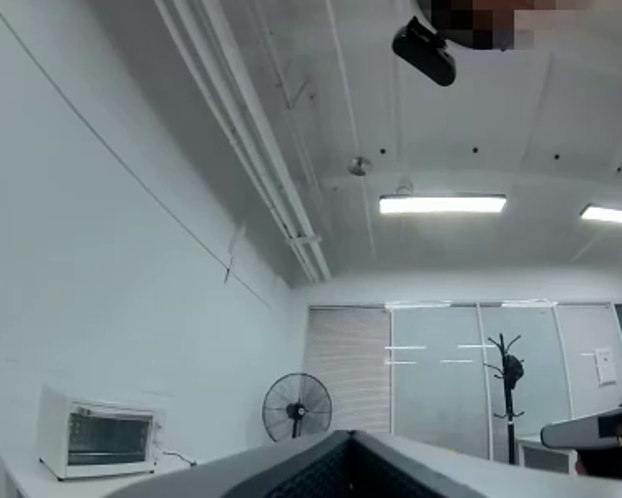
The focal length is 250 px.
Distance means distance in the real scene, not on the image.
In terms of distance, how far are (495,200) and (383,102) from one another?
4.729 feet

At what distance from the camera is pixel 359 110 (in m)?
2.529

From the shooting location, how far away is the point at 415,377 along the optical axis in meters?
2.345

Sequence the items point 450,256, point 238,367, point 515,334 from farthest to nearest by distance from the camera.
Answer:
point 450,256 → point 515,334 → point 238,367

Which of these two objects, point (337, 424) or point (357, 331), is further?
point (357, 331)

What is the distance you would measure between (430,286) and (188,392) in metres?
2.847

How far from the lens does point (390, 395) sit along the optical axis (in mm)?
2302

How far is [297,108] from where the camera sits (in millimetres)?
2609

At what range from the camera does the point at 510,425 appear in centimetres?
125.8

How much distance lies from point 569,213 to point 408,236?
2431 mm

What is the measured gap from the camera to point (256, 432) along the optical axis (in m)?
2.037

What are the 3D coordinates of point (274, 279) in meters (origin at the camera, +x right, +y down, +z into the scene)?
(-0.441, 0.359, 3.010)

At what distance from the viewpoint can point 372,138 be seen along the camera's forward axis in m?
2.743

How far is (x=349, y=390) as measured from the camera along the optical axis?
246.0 cm

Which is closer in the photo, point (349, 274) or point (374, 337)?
point (374, 337)

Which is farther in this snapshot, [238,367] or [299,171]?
[299,171]

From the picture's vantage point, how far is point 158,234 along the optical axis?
1.498m

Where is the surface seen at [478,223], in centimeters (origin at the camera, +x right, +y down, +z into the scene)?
(233.3, -46.3, 314.7)

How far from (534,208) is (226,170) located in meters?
3.758

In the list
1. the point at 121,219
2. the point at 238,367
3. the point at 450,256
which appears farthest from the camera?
the point at 450,256

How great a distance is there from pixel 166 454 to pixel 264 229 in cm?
232.7

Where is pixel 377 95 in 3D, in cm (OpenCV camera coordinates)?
(60.8, -155.7, 237.2)

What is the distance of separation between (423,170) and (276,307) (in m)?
2.339
